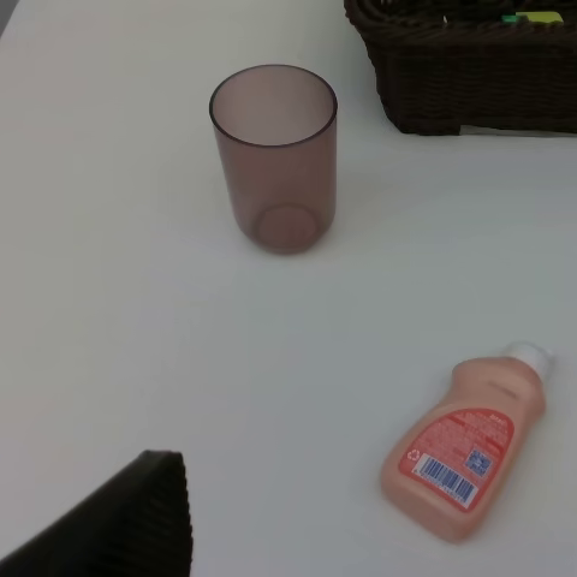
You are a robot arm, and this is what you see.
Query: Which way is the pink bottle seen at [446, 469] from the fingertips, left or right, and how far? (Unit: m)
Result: right: 0.03
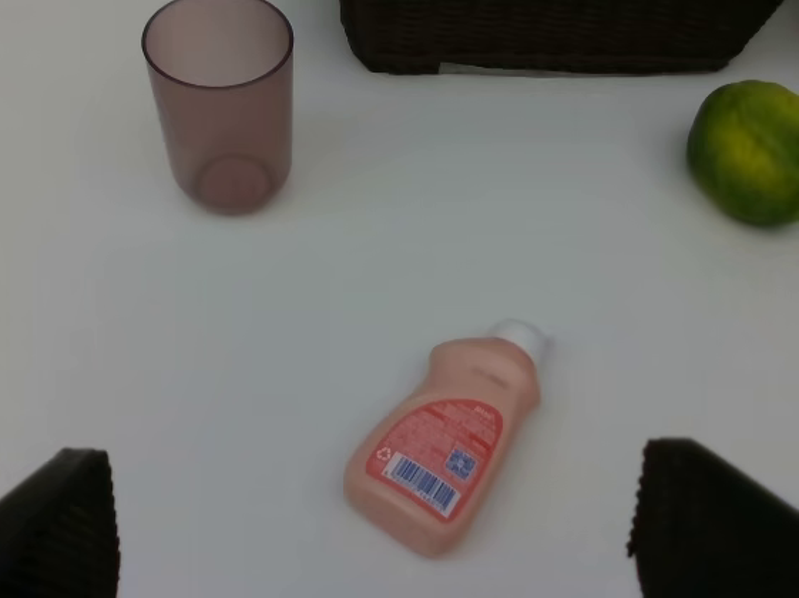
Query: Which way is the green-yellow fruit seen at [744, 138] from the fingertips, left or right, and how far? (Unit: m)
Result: right: 0.20
